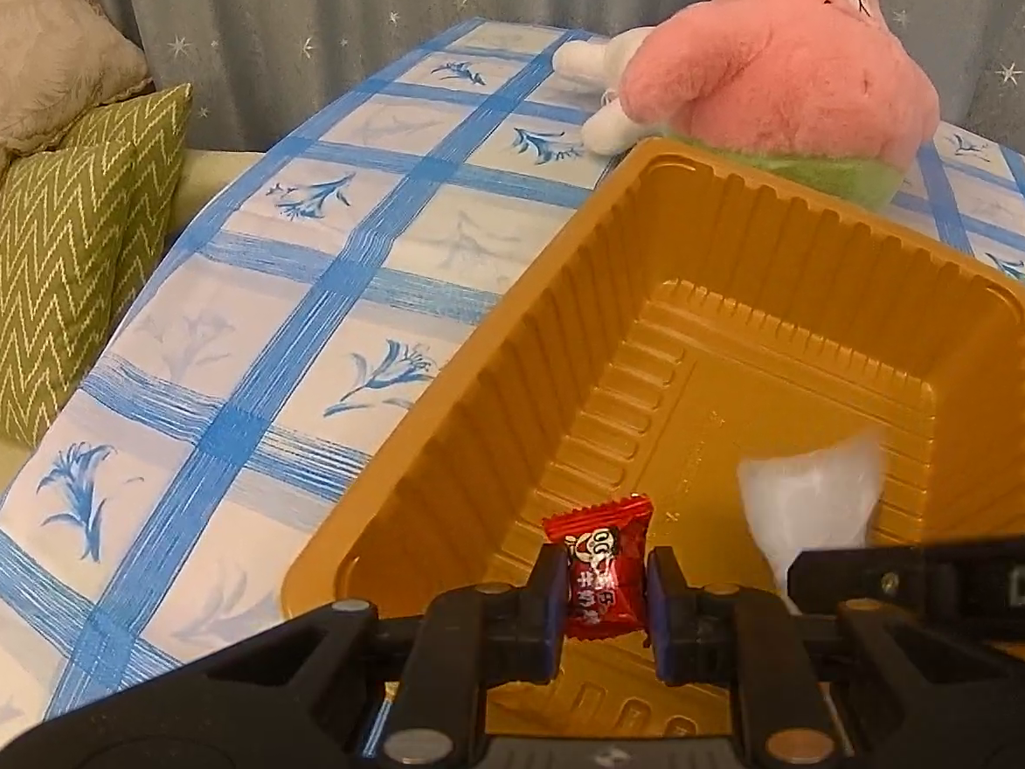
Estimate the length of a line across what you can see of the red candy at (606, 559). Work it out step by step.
Actual span ≈ 3.2 cm
Endpoints: (595, 506), (622, 636)
Span in pixels = √((622 − 595)² + (636 − 506)²) = 133 px
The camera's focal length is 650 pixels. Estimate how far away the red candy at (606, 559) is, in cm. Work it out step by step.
Distance = focal length × actual span ÷ span in pixels = 650 × 3.2 ÷ 133 = 15.6 cm
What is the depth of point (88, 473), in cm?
22.5
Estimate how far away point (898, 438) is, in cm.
28.6
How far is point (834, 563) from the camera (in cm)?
14.0
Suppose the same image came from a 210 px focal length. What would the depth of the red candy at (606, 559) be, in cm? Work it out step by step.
Distance = focal length × actual span ÷ span in pixels = 210 × 3.2 ÷ 133 = 5.1 cm
